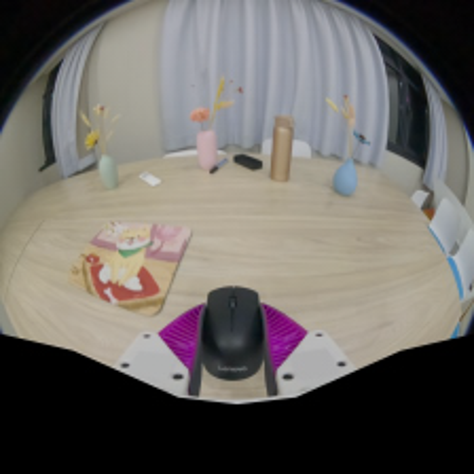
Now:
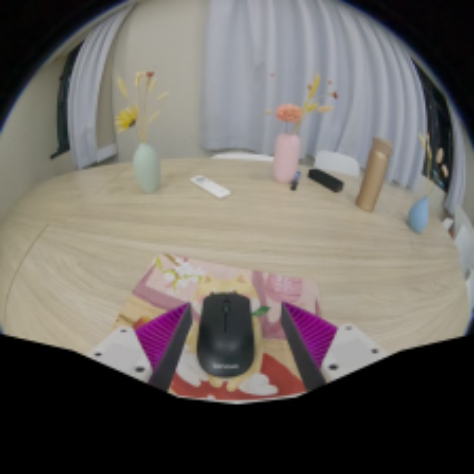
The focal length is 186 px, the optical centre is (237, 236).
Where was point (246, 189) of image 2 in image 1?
[175, 177]
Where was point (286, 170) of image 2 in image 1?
[207, 159]
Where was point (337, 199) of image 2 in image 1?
[252, 175]
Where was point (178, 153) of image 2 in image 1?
[145, 156]
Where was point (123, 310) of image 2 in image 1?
[83, 251]
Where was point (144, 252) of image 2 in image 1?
[100, 223]
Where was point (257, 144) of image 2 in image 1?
hidden
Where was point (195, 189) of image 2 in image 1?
[140, 182]
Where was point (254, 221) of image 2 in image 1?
[169, 197]
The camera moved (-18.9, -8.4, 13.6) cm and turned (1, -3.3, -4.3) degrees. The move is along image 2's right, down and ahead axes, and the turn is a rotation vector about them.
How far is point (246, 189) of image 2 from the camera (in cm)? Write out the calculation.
Match in image 1: (175, 177)
Lens distortion: too large to triangulate
Estimated depth: about 47.7 cm
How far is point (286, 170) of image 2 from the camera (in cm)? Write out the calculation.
Match in image 1: (207, 159)
Lens distortion: too large to triangulate
Estimated depth: about 48.5 cm
